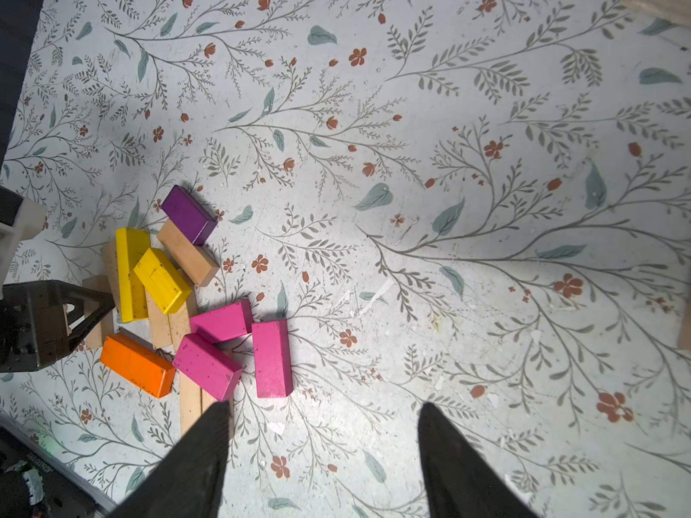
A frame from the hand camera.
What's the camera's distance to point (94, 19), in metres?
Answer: 0.361 metres
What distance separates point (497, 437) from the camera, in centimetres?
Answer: 21.9 centimetres
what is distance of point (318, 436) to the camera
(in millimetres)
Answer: 249 millimetres
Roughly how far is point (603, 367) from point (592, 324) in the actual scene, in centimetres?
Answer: 2.6 centimetres
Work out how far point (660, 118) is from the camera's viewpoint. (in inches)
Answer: 8.3 inches
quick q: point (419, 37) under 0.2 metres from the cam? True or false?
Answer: false
